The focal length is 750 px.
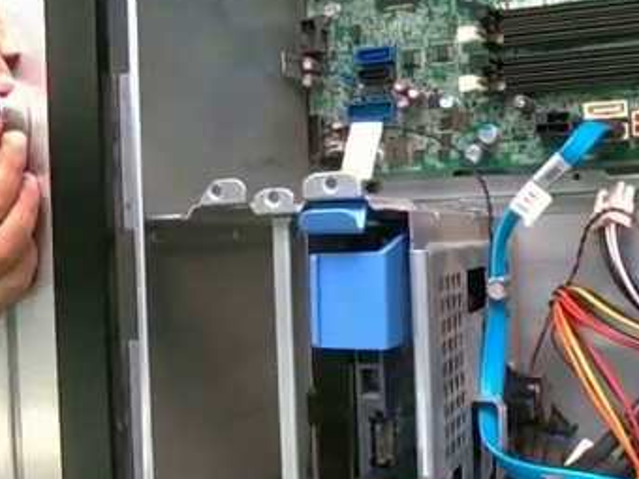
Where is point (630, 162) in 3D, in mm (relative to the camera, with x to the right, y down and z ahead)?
(131, -33, 300)

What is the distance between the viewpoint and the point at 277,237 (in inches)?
8.49

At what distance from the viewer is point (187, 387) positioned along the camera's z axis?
27.5cm

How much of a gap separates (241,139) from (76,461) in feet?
0.484

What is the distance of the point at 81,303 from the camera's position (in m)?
0.222

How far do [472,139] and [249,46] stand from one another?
0.106 metres

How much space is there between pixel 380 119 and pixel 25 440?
0.300 m

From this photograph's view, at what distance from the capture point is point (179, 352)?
0.894 ft

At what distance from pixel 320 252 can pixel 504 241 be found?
9.6 centimetres

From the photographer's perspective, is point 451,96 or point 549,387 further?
point 451,96

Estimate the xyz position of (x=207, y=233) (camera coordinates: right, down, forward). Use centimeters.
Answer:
(-4.1, -0.2, 28.8)

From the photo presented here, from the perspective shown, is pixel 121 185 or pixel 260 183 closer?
pixel 121 185

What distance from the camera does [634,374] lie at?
0.309 metres

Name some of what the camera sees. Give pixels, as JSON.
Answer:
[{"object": "blue flat cable", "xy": [495, 344]}]

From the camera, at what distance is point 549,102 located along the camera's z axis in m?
0.313

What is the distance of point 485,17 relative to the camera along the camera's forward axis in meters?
0.310

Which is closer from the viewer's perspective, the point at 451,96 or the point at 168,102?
the point at 168,102

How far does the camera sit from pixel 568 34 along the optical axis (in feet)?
0.997
